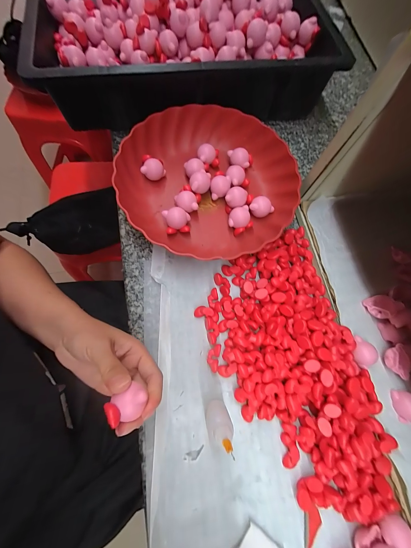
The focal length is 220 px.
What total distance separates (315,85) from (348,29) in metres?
0.367

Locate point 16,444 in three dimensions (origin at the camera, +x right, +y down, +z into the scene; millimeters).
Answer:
(-156, 141, 183)

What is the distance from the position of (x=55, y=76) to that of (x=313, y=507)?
1.805 ft

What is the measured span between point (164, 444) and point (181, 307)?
0.146m

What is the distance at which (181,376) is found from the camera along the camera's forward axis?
255 millimetres

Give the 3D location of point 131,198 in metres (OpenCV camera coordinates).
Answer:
(-0.102, -0.104, 0.303)

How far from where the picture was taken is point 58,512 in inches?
10.11

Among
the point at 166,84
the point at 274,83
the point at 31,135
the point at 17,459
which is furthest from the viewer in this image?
the point at 31,135

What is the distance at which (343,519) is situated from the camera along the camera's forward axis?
0.228m

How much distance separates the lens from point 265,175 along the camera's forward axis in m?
0.350

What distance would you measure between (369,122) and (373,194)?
142mm

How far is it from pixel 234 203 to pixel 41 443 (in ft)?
1.085

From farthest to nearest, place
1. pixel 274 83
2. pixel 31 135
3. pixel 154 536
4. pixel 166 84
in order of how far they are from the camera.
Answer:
pixel 31 135, pixel 274 83, pixel 166 84, pixel 154 536

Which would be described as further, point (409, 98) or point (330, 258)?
point (330, 258)

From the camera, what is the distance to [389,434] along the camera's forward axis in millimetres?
239

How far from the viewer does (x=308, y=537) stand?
0.216m

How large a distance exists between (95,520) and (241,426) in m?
0.233

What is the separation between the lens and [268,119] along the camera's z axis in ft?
1.289

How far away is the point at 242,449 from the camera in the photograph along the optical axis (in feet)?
0.778

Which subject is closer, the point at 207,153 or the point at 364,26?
the point at 207,153

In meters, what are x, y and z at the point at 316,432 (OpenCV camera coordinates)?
(0.118, 0.170, 0.236)

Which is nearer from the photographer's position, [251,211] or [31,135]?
[251,211]

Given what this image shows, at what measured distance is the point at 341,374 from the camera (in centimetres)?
24.8
